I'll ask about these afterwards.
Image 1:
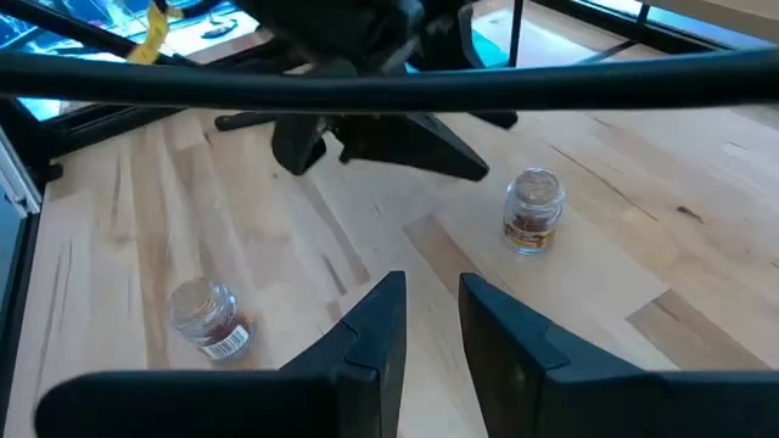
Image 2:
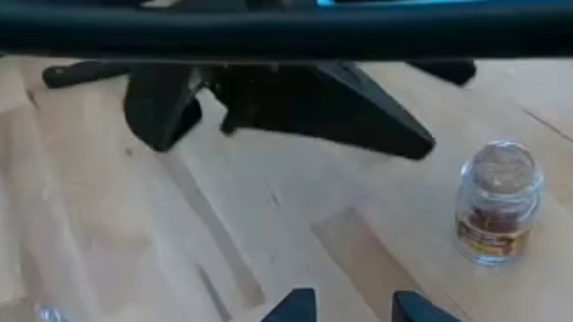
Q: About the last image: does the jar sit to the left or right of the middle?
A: right
